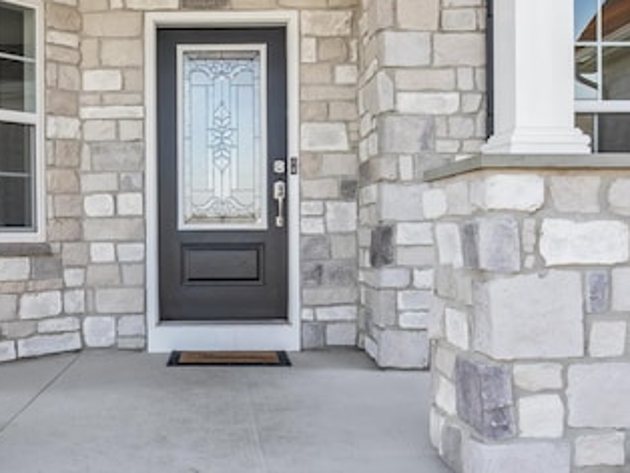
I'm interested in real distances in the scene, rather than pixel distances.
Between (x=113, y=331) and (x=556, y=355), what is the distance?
2.82m

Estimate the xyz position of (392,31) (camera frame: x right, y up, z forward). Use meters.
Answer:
(0.38, 1.03, 4.01)

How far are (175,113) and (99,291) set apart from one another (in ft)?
3.71

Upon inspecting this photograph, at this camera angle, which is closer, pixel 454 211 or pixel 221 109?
pixel 454 211

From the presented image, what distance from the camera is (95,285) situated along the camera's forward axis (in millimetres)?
4382

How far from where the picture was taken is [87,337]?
4.37 m

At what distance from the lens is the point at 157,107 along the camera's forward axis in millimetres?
4498

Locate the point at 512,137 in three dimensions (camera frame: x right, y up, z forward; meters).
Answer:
(0.57, 0.29, 2.38)

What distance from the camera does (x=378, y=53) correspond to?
404 cm

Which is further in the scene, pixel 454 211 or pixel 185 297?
pixel 185 297

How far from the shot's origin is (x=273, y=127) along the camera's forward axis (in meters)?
4.56

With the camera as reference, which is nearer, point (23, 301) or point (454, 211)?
point (454, 211)

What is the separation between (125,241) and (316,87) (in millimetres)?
1403

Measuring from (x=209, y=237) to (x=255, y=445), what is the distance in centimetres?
199

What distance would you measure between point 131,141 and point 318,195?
1113mm

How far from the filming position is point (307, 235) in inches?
177

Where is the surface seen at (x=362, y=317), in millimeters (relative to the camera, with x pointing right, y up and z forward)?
(253, -458, 4494)

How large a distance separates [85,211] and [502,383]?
2.87m

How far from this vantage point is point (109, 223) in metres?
4.39

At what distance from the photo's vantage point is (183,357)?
14.0ft

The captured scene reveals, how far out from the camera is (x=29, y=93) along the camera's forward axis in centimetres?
420
